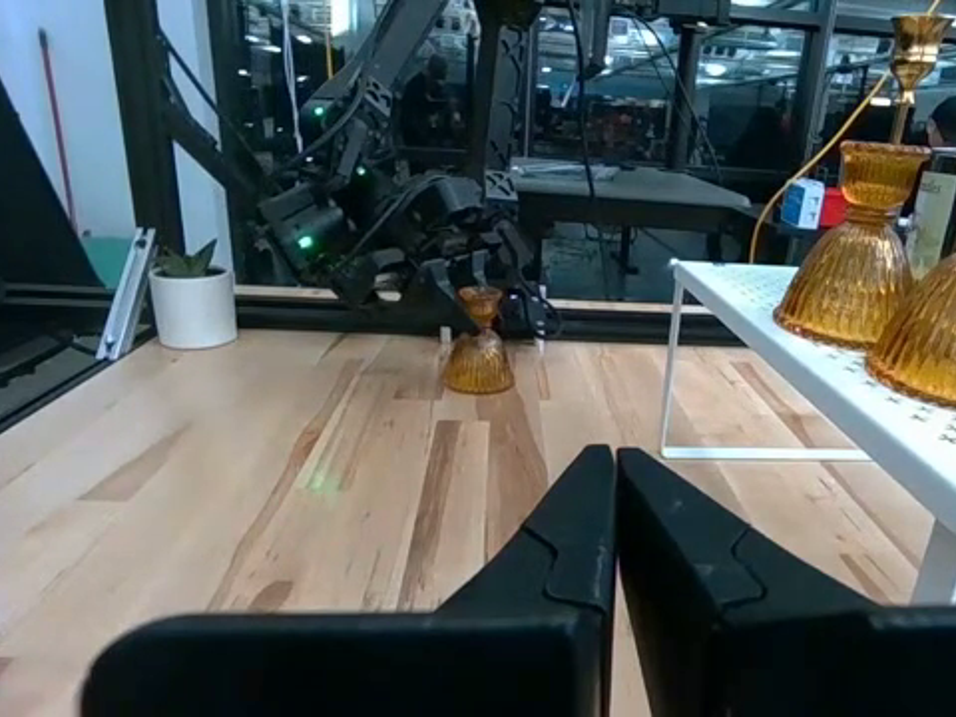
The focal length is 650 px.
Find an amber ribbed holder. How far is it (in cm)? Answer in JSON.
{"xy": [853, 281], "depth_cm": 30.4}
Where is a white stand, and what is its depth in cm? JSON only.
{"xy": [737, 457], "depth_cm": 51.5}
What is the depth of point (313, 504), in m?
0.416
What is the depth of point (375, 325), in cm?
75.3
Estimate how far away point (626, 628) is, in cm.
32.8
